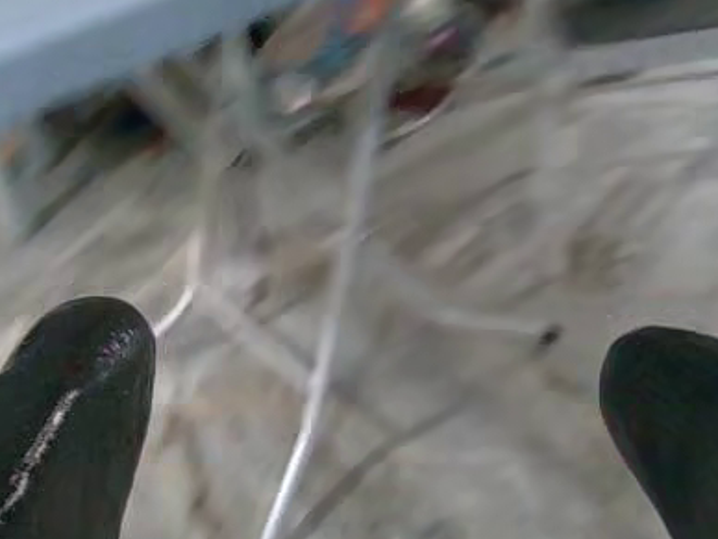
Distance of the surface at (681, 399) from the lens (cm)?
around 8.8 centimeters
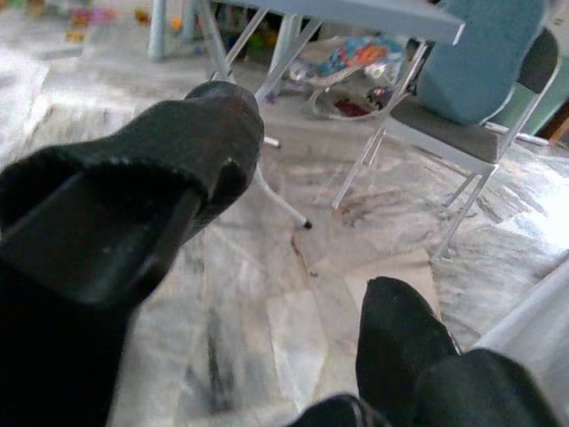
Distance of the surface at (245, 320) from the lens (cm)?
around 99.8 centimeters
